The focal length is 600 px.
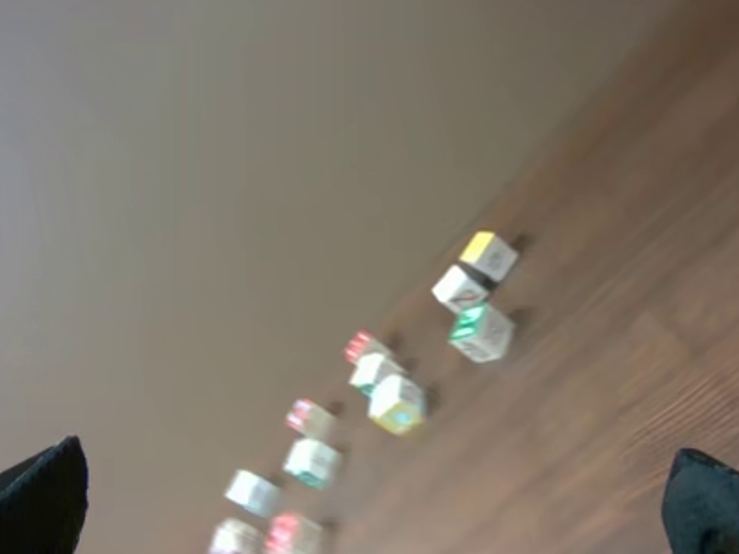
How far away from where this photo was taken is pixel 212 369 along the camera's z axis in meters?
0.683

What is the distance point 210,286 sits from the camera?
641 millimetres

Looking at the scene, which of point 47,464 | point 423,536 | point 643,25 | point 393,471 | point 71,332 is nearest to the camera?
point 47,464

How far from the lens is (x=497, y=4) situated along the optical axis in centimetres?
53.8

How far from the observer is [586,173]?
0.490 m

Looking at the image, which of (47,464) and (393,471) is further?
(393,471)

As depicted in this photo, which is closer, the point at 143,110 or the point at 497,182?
the point at 143,110

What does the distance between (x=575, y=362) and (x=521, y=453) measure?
0.208 feet

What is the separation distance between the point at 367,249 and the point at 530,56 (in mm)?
247

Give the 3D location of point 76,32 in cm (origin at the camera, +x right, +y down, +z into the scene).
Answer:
(-26.3, -22.0, 53.2)

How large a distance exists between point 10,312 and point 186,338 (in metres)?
0.185

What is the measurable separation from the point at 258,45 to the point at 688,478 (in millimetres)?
536

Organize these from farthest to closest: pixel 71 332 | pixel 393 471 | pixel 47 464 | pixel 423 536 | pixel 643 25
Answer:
pixel 71 332, pixel 643 25, pixel 393 471, pixel 423 536, pixel 47 464

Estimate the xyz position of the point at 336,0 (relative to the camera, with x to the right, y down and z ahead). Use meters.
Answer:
(-0.030, -0.249, 0.532)

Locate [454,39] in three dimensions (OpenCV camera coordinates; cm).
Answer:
(7.9, -22.1, 55.0)

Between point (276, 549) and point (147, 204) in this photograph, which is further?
point (147, 204)

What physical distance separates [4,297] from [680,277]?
25.00 inches

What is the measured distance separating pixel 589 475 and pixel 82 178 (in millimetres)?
521

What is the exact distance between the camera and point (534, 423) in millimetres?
362

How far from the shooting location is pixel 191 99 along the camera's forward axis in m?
0.560

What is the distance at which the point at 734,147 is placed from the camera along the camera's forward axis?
36.2 centimetres

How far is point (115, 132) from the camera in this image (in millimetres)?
569

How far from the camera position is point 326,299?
65.4 centimetres
